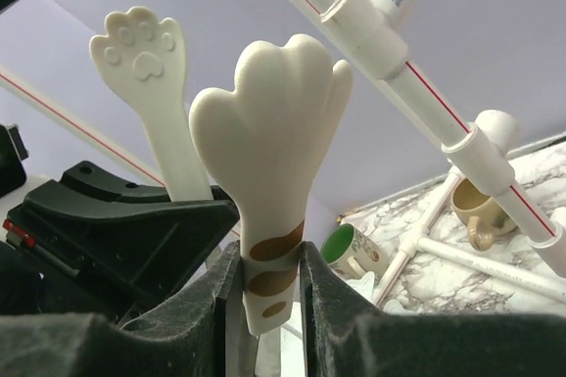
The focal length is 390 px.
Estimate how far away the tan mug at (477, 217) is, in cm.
63.7
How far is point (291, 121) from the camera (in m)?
0.099
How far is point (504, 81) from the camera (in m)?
0.642
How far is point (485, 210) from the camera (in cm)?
58.7
